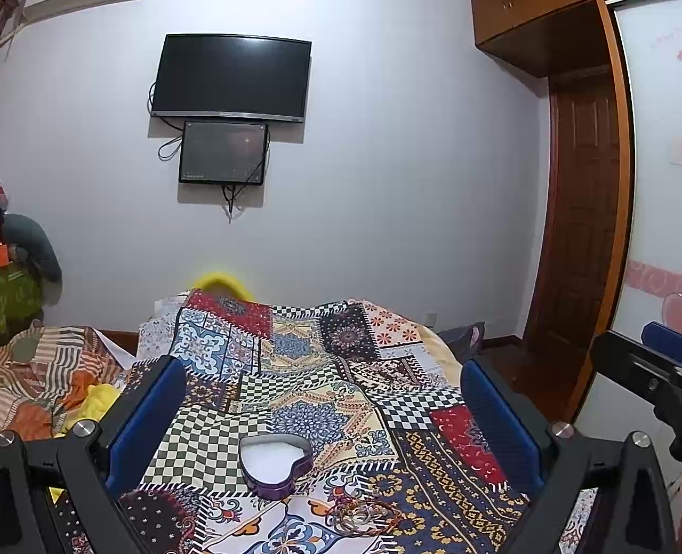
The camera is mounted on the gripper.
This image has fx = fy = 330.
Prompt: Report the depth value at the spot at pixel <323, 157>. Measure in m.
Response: ~1.535 m

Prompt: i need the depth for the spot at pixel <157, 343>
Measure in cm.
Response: ~65.2 cm

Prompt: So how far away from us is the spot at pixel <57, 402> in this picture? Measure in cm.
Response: ~58.6 cm

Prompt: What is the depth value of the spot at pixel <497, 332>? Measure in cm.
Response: ~220.3 cm

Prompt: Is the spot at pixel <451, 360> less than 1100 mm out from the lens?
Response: yes

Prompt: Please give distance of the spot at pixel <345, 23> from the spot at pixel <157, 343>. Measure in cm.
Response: ~172.3 cm

